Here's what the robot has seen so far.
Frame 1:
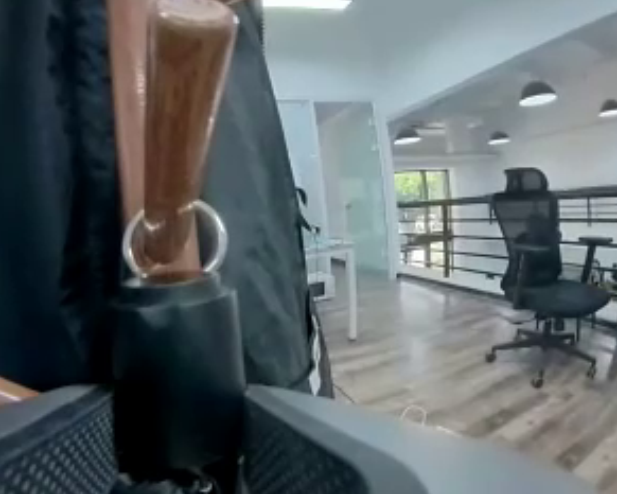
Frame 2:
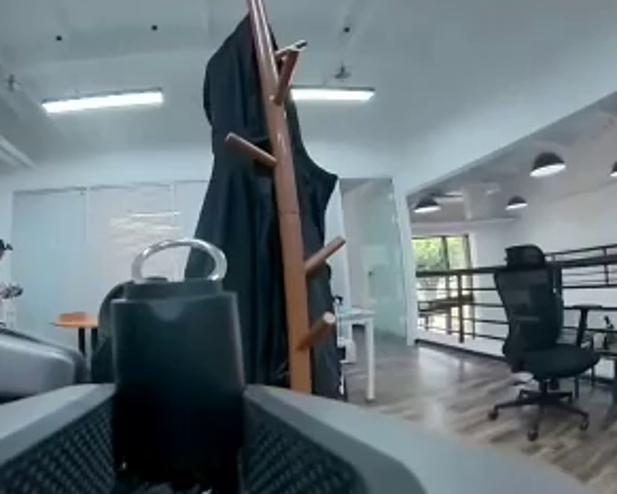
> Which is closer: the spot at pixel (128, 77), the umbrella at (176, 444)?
The umbrella at (176, 444) is in front.
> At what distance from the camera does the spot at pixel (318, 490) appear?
Around 6.5 centimeters.
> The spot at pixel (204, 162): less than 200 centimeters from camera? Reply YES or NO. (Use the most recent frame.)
NO.
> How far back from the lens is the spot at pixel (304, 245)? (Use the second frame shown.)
The depth is 55.1 centimeters.
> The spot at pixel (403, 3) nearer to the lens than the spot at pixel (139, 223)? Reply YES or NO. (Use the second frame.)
YES.
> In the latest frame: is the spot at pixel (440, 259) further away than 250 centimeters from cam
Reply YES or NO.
YES.
